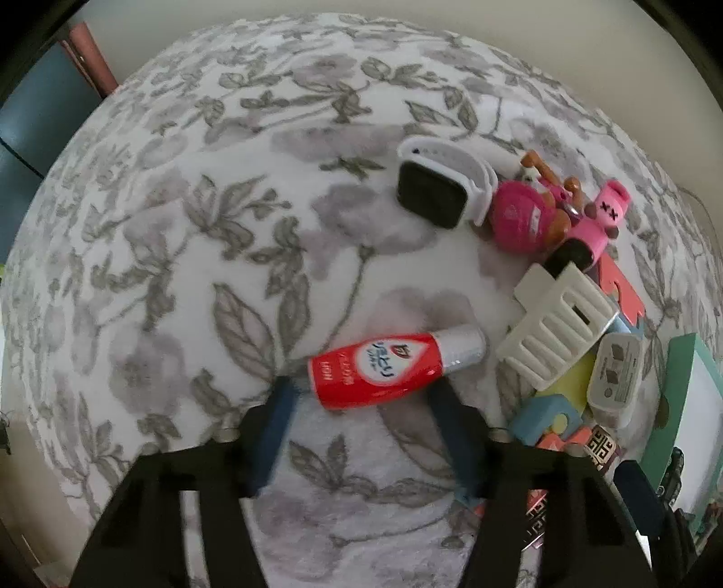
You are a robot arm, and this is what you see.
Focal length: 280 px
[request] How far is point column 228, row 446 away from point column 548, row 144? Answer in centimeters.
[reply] Around 27.0 centimeters.
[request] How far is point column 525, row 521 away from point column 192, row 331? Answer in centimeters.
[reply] Around 16.1 centimeters.
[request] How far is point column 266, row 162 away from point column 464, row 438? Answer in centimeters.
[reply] Around 17.9 centimeters.
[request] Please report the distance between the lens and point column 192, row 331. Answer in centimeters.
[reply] Around 13.0 centimeters.
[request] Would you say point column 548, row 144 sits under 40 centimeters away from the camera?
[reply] Yes.
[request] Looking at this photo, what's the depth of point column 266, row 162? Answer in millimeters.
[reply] Around 151 millimeters.
